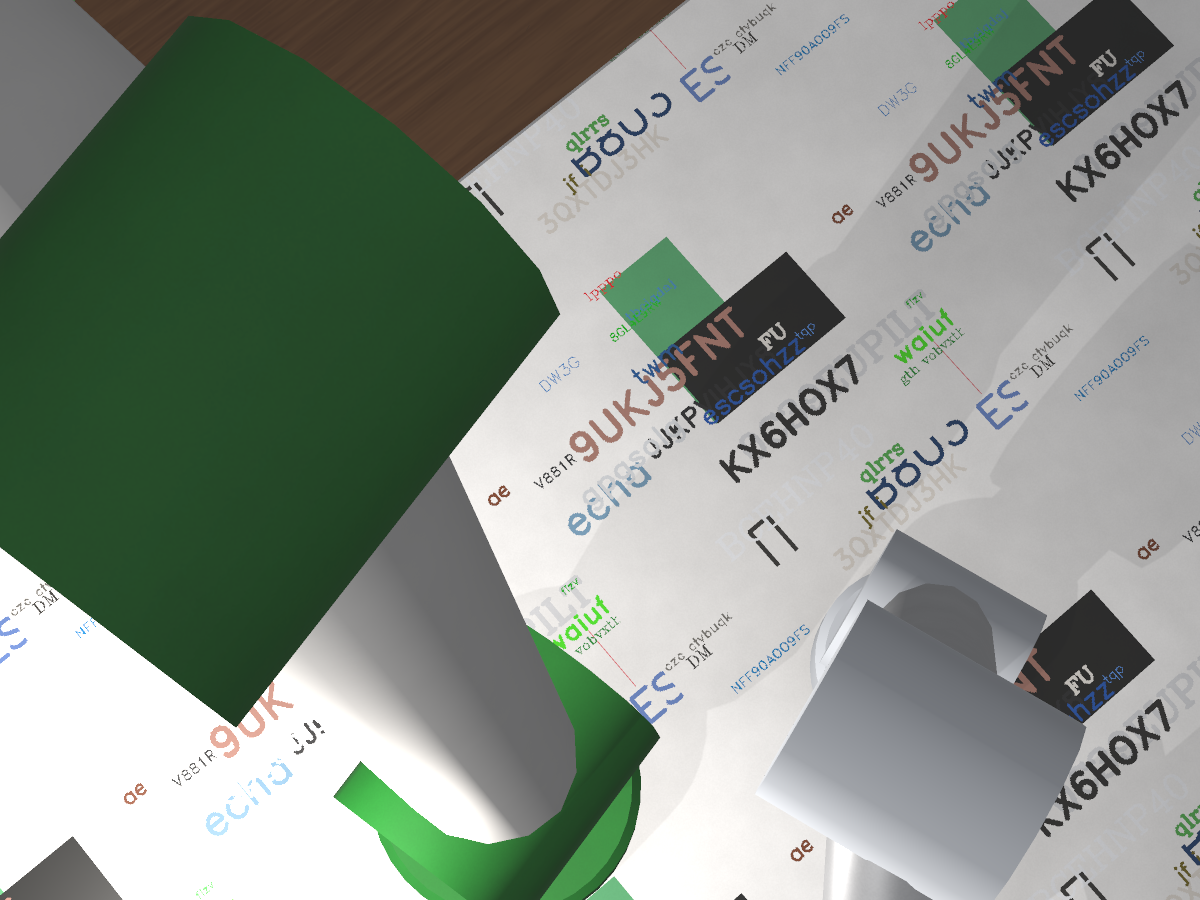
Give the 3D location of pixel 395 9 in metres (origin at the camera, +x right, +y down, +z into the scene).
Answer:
(-0.161, -0.348, 1.862)

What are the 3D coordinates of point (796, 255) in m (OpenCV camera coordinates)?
(0.095, -0.094, 1.138)

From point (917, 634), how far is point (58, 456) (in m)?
0.336

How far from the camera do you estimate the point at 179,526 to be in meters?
0.405

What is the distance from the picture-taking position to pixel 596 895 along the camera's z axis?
1069 mm

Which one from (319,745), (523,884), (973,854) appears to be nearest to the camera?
(973,854)

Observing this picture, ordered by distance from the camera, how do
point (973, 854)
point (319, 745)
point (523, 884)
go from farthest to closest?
point (319, 745) > point (523, 884) > point (973, 854)

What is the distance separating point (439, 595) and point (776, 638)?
0.556 metres

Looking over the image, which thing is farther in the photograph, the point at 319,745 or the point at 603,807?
the point at 319,745

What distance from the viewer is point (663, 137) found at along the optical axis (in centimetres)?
115.2

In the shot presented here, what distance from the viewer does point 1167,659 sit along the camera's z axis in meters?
1.094

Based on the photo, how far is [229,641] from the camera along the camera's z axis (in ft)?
1.368

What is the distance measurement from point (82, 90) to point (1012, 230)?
0.727m

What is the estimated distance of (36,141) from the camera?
0.466 meters

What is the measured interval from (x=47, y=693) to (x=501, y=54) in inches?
35.07

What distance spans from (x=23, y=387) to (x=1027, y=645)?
63.0 cm

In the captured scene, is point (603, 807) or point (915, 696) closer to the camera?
point (915, 696)

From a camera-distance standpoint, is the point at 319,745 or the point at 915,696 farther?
the point at 319,745

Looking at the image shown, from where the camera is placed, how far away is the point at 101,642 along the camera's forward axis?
1095 mm

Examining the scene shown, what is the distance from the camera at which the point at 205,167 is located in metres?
0.413

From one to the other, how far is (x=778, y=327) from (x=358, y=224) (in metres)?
0.728

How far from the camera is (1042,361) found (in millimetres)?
1126

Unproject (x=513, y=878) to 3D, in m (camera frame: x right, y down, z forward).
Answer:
(-0.034, 0.168, 0.924)
